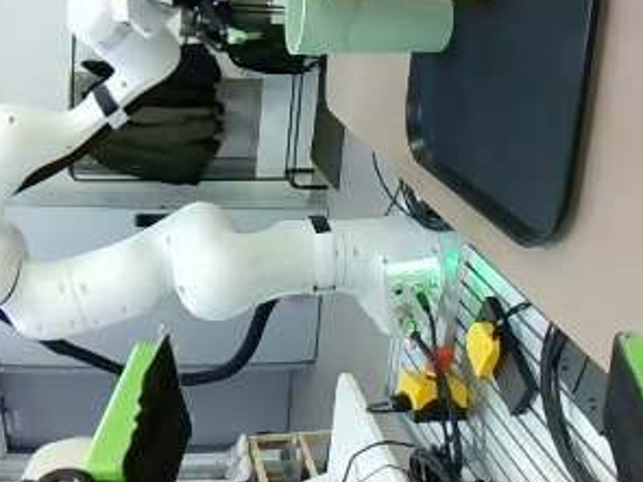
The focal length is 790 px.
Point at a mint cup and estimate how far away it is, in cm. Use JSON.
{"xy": [319, 25], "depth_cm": 73.3}
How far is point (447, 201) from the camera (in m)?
0.794
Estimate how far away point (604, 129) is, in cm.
53.9
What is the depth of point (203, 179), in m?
4.544
